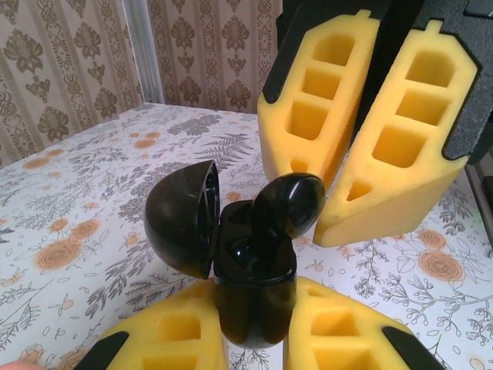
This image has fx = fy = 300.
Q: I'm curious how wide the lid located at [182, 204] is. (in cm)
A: 1.9 cm
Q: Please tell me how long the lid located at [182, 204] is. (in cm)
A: 2.8 cm
